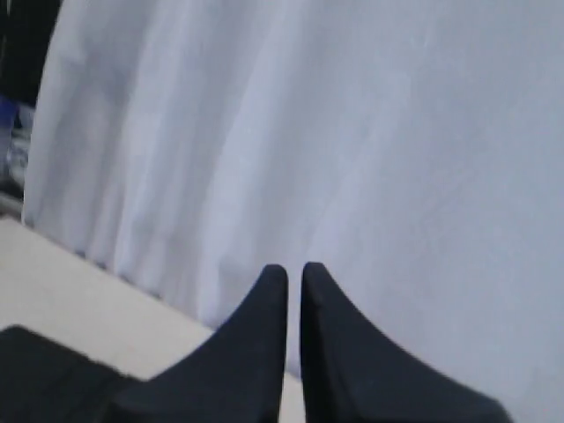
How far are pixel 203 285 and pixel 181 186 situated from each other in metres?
0.168

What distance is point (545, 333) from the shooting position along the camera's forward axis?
0.530m

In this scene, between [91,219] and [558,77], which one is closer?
[558,77]

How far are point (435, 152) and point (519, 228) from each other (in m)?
0.131

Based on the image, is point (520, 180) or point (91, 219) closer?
point (520, 180)

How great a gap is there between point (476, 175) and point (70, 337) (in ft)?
1.878

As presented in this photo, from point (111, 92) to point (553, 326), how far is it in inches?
28.24

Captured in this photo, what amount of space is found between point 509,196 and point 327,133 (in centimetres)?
23.5

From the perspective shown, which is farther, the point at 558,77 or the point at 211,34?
the point at 211,34

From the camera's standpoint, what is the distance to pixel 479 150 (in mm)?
521

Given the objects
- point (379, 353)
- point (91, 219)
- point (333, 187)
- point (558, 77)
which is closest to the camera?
point (379, 353)

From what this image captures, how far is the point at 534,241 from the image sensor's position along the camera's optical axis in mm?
518

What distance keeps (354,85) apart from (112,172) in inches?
17.31

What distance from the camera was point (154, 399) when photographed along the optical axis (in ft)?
0.181

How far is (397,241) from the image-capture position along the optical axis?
1.895ft

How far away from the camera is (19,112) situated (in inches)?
33.08

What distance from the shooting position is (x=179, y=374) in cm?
6.4

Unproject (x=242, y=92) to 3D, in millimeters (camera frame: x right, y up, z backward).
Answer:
(-55, 148, -630)

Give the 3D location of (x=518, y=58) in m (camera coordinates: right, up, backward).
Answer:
(0.265, 0.151, -0.490)

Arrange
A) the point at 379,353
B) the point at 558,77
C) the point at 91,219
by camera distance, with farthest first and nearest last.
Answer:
the point at 91,219
the point at 558,77
the point at 379,353

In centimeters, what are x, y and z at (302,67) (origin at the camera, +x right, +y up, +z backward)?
(2.9, 17.1, -58.7)

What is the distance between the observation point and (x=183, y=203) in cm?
70.3

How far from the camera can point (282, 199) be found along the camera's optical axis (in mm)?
633
